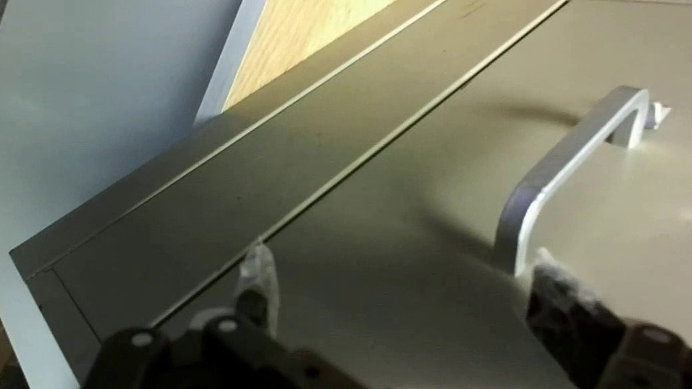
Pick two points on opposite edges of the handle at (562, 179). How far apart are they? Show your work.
True size ≈ 8.6 cm
Endpoints: (495, 254), (644, 89)
Size in pixels = √((644 - 495)² + (254 - 89)²) = 222 px
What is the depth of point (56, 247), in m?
0.27
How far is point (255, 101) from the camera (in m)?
0.33
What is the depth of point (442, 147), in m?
0.24
